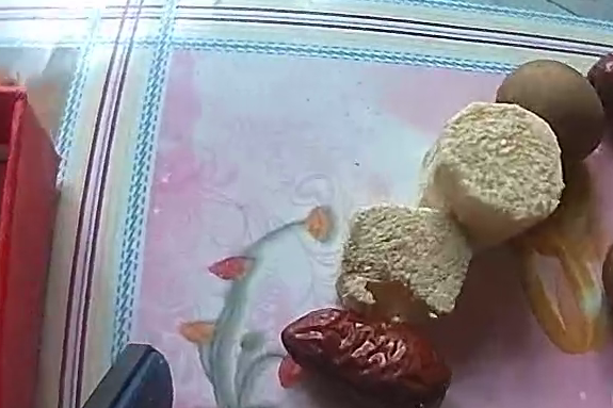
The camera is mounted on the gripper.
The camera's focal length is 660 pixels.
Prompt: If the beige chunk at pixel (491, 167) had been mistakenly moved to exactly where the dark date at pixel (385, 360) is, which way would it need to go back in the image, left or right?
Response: right

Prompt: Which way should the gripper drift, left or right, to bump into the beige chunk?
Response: right

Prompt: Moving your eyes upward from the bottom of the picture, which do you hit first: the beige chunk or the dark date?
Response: the dark date

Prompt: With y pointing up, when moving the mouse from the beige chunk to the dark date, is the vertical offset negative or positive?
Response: negative

